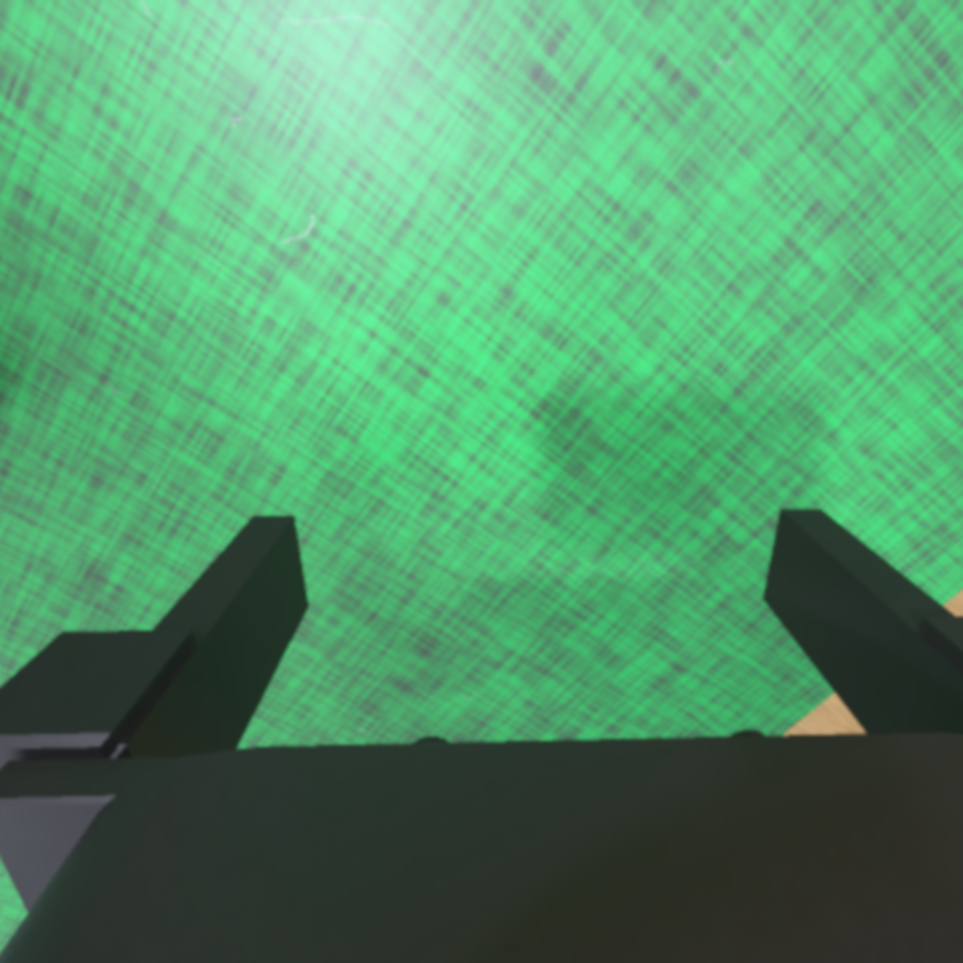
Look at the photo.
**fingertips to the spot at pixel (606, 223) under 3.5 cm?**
Nope

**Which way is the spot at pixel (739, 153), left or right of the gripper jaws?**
Right

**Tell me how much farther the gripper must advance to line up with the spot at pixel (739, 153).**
2.8 cm

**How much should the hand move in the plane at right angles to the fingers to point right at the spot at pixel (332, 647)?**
6.1 cm to the left and 4.8 cm down

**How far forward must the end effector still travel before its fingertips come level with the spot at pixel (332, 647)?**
2.9 cm

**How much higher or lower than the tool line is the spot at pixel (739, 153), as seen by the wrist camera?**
8.6 cm up

